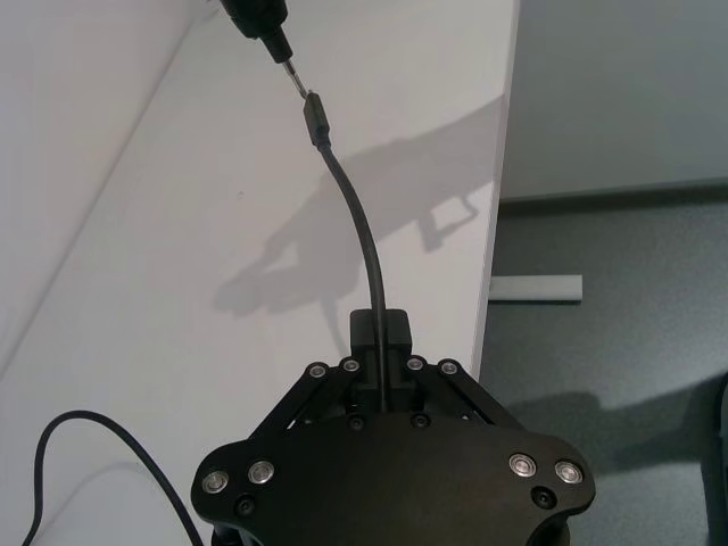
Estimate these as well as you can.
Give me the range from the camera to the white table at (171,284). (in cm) That's 45.6 centimeters.
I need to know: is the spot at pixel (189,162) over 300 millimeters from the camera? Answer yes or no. Yes.
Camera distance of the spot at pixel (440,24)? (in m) Roughly 0.535 meters from the viewpoint.
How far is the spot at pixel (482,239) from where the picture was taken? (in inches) 13.0 inches, roughly.
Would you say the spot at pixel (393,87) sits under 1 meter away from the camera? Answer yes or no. Yes.
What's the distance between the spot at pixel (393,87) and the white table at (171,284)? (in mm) 323 millimeters or so.
